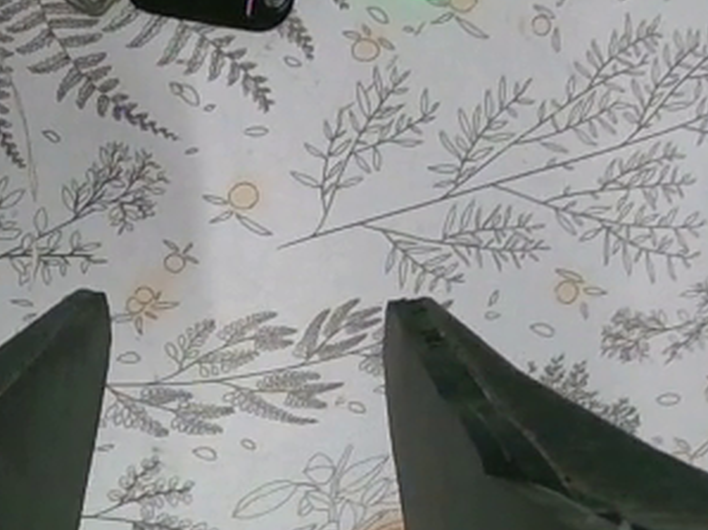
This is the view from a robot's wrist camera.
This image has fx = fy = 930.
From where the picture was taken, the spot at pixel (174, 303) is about 26.5 centimetres away.
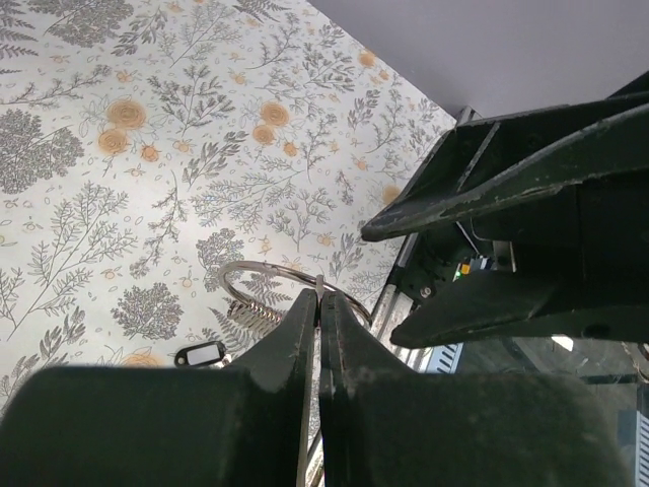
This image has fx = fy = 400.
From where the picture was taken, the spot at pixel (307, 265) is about 47.1 centimetres away.
